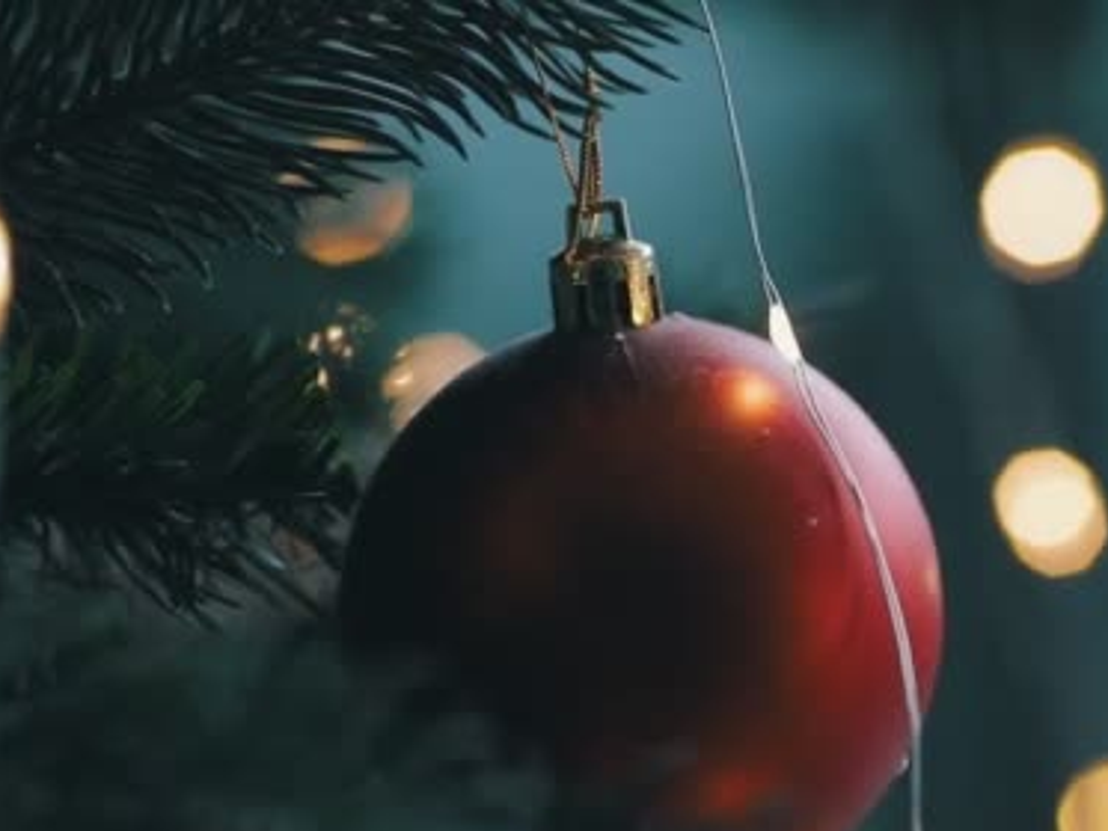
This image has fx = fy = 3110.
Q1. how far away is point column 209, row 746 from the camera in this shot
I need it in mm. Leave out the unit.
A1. 252

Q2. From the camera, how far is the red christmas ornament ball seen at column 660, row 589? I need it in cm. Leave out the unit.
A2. 29.6

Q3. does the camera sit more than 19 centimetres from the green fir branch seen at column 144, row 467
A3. Yes.

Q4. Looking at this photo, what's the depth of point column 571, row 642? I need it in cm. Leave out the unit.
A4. 29.6

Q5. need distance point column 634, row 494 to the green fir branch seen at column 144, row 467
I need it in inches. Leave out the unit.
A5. 2.5

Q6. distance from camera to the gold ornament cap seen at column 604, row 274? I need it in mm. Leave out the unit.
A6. 319

